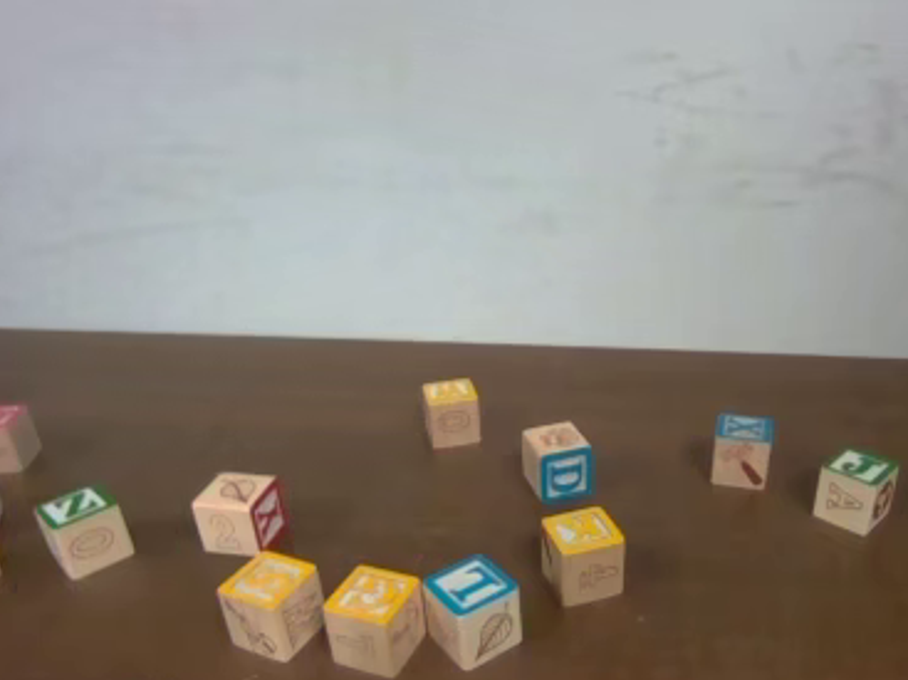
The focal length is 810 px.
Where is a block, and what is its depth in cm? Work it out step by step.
Position in the image: (377, 604)
Edges: (324, 608), (423, 633)
Size in the image = √((423 - 324)² + (633 - 608)²) = 102 px
Actual size ≈ 4.2 cm
Depth = focal length · actual size / size in the image = 810 · 4.2 / 102 = 33.4 cm
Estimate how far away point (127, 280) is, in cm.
65.1
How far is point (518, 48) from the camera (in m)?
0.539
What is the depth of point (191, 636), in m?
0.355
